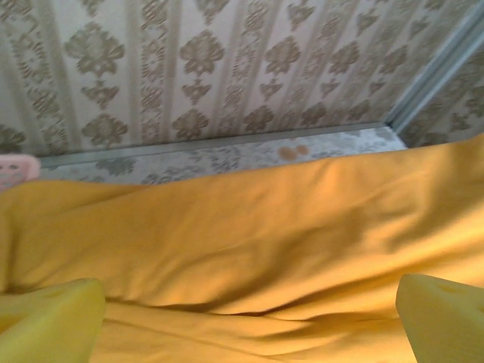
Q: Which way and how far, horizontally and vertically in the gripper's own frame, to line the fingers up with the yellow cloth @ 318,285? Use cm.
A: Right by 5.6 centimetres and down by 10.2 centimetres
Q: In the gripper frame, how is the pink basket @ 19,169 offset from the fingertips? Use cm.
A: Left by 26.5 centimetres, down by 6.4 centimetres and forward by 24.1 centimetres
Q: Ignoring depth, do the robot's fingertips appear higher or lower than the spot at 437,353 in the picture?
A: Higher
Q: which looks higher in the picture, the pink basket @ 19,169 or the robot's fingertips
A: The pink basket @ 19,169
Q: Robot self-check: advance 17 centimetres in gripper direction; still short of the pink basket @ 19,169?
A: Yep
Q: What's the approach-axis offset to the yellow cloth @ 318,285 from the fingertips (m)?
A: Approx. 0.103 metres
